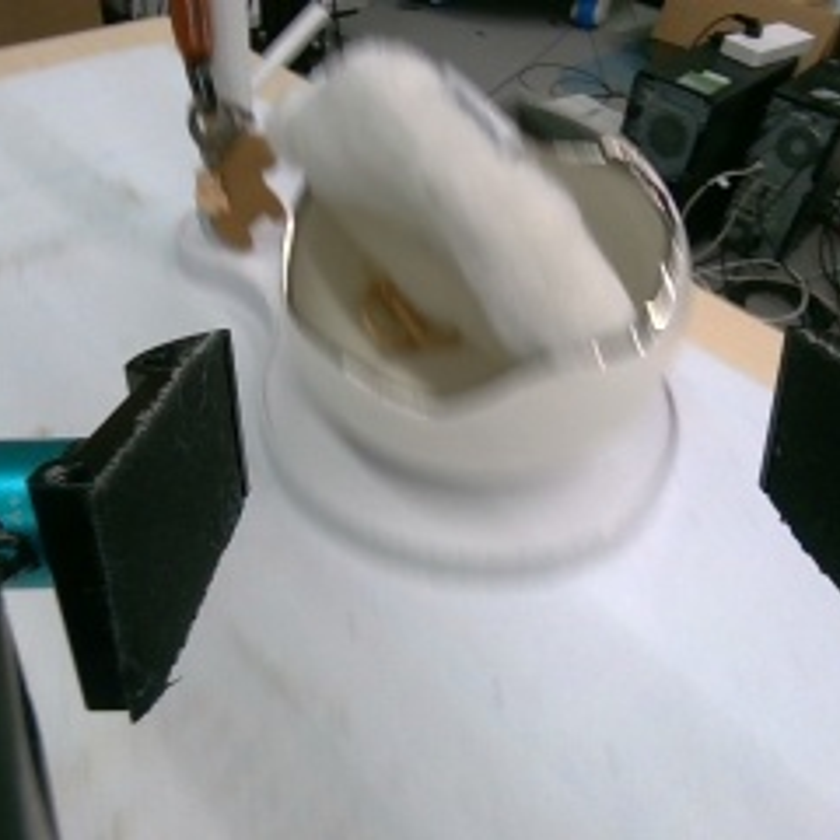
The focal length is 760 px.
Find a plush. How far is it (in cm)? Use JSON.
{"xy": [404, 148], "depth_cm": 17.7}
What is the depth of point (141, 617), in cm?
8.3
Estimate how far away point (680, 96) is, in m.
1.39
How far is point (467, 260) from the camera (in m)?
0.18
